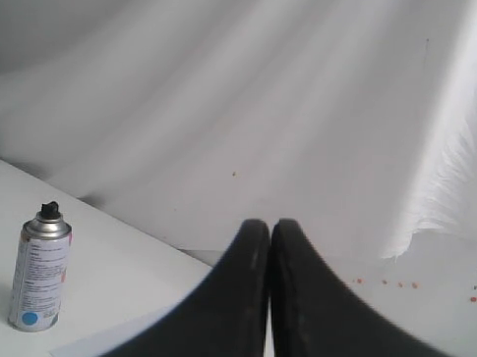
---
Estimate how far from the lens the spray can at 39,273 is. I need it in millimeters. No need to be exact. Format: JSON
{"answer_mm": 617}
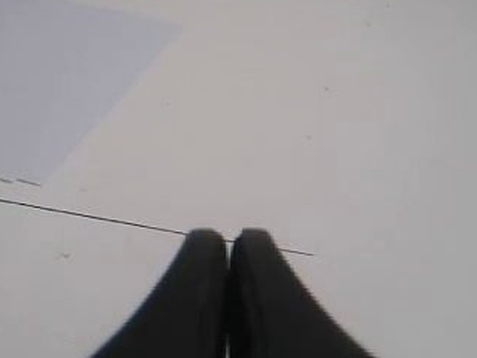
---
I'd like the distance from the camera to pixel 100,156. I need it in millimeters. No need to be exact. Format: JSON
{"answer_mm": 425}
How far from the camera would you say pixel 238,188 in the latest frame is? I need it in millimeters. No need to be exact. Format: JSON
{"answer_mm": 412}
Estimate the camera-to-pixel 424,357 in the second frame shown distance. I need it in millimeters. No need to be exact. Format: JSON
{"answer_mm": 335}
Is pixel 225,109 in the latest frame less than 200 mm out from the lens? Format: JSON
{"answer": false}
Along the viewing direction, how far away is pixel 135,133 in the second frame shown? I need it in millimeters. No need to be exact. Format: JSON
{"answer_mm": 445}
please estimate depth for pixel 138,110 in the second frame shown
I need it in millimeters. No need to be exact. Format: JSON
{"answer_mm": 464}
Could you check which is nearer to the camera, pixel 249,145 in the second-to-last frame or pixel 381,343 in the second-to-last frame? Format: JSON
{"answer": "pixel 381,343 in the second-to-last frame"}
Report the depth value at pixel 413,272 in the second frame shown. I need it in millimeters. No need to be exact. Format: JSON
{"answer_mm": 373}
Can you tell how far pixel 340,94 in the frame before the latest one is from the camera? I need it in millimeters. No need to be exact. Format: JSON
{"answer_mm": 704}
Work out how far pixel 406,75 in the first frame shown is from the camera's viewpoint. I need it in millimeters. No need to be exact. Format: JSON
{"answer_mm": 645}
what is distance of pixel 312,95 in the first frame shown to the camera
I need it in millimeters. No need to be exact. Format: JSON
{"answer_mm": 731}
